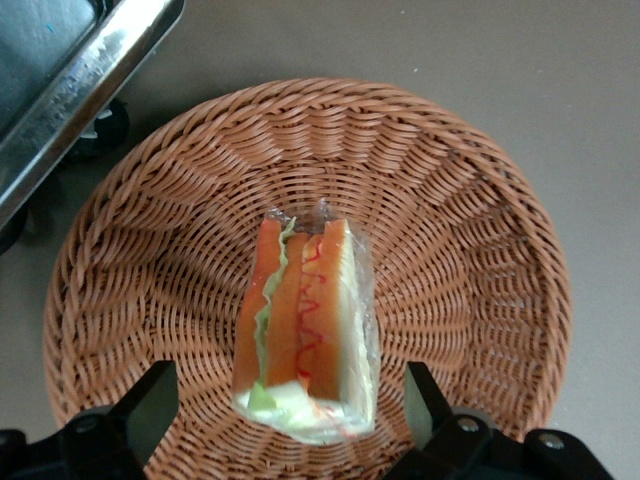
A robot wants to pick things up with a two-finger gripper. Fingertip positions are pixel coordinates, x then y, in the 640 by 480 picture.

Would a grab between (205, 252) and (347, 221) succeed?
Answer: No

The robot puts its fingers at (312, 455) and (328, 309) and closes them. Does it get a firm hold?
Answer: No

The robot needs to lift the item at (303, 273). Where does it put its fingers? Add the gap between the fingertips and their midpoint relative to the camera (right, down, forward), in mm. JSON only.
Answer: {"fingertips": [[209, 384], [379, 321]], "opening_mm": 77, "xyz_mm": [-12, 46, 166]}

